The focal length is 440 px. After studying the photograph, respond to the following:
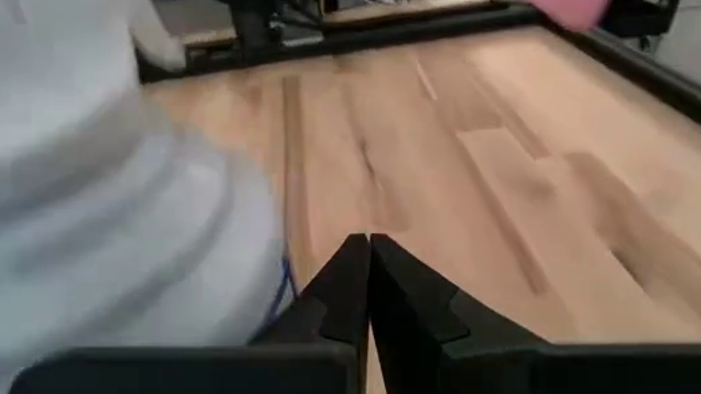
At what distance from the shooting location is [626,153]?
334mm

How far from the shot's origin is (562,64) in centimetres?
46.6

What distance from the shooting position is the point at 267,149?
15.40 inches

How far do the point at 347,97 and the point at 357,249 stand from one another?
0.38m

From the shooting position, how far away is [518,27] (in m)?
0.56

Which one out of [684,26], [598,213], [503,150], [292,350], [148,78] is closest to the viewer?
[292,350]

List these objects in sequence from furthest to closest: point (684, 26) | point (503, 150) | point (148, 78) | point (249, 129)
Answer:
point (684, 26) > point (148, 78) > point (249, 129) > point (503, 150)

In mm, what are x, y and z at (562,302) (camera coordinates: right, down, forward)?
(112, 56, 238)

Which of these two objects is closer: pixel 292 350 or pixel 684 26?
pixel 292 350

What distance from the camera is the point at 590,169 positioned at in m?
0.32

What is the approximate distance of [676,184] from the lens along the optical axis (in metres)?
0.30

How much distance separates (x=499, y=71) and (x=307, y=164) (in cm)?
24.3

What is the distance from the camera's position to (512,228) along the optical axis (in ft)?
0.93

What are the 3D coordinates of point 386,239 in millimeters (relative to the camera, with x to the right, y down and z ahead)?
(8, 10, 101)

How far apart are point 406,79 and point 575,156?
7.95 inches

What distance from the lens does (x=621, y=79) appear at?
16.84 inches

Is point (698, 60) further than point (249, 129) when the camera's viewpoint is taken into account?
Yes

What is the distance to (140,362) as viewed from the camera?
34mm

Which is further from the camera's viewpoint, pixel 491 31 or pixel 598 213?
pixel 491 31

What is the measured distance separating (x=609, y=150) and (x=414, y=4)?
0.42m

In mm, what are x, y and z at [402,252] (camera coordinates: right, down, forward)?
(11, 12, 93)

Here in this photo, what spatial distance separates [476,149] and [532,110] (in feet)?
0.27

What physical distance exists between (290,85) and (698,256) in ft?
1.29
